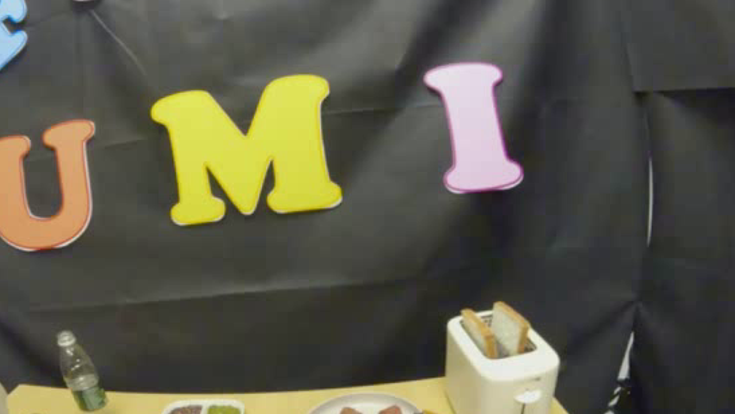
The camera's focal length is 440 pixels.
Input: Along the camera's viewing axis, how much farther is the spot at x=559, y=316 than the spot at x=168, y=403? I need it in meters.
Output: It's 0.265 metres deeper.
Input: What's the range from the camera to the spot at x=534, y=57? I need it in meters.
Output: That's 0.906 metres.
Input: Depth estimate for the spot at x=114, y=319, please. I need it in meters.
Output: Roughly 0.807 metres.
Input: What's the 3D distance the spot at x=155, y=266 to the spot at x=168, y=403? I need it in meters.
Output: Looks like 0.331 metres.
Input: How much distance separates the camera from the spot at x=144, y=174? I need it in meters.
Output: I'd estimate 0.811 metres.
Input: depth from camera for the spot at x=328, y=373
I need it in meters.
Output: I'd estimate 0.888 metres.
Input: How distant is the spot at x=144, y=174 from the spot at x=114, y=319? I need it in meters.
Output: approx 0.378 metres
